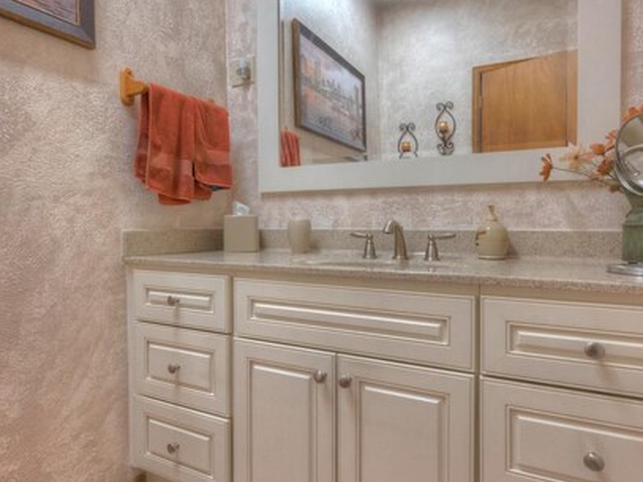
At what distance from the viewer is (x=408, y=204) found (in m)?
1.58

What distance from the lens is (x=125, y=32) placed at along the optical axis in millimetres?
1462

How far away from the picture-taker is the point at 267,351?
3.85ft

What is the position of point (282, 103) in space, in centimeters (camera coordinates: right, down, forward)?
(-17, -56, 181)

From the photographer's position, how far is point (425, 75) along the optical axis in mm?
1565

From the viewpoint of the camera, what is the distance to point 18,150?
1.13 meters

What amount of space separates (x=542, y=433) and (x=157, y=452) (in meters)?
1.12

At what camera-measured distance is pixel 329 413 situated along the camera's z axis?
3.57ft

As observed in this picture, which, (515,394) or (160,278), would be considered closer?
(515,394)

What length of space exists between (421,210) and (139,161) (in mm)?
973

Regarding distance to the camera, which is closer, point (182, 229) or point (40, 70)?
point (40, 70)

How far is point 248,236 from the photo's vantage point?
169cm

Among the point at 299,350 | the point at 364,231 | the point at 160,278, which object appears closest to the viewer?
the point at 299,350

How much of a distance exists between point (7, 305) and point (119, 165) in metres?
0.56

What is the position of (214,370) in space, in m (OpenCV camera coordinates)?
(-0.32, 0.38, 1.25)

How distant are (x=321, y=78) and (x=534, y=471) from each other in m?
1.46

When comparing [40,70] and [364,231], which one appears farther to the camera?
[364,231]

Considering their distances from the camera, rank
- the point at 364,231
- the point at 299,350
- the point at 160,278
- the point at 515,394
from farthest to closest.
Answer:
1. the point at 364,231
2. the point at 160,278
3. the point at 299,350
4. the point at 515,394

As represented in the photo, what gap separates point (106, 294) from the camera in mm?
1367

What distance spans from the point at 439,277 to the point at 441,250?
57cm

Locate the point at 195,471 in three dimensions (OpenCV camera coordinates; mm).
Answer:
(-390, 707, 1275)

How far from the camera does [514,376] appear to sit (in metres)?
0.91

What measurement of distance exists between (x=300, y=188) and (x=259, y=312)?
69 centimetres
